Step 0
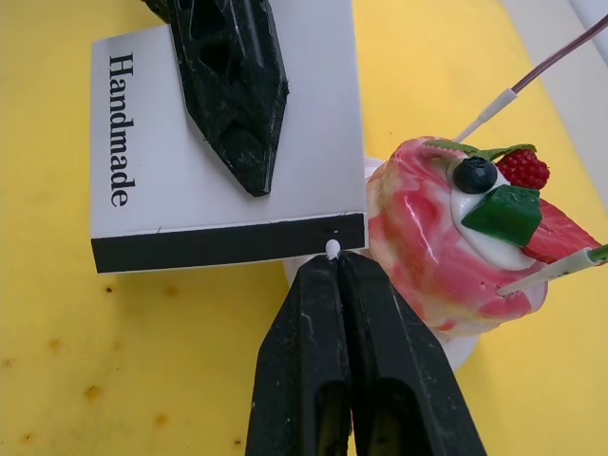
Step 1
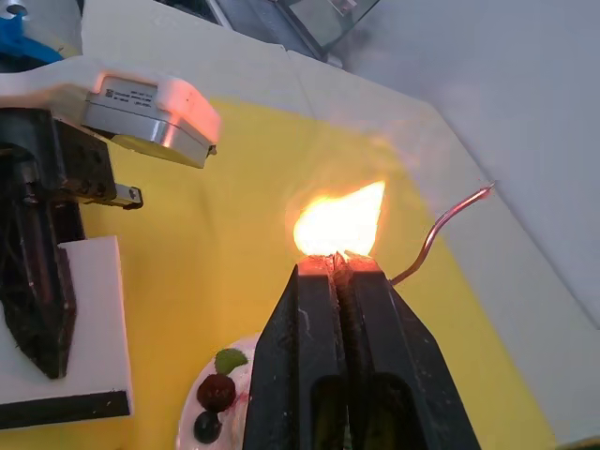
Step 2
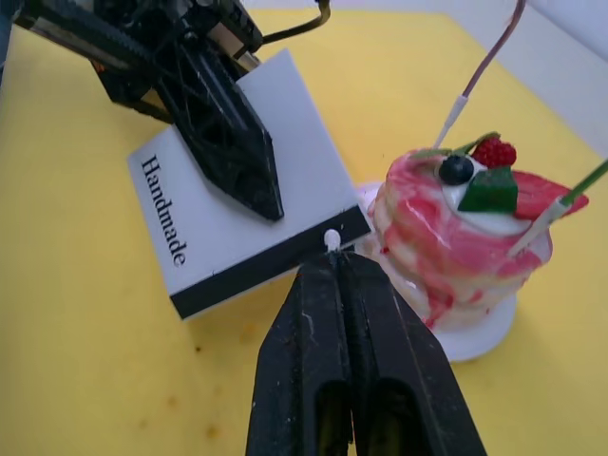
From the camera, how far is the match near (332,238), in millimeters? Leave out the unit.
112
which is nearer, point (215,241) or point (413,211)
point (215,241)
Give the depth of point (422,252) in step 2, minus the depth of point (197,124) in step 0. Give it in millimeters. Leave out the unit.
73
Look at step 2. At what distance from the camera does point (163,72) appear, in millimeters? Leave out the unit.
133
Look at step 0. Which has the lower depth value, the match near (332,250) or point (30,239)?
match near (332,250)
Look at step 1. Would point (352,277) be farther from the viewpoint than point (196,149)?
nope
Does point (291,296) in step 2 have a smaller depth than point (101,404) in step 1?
yep
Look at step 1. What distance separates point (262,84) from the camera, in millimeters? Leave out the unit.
482
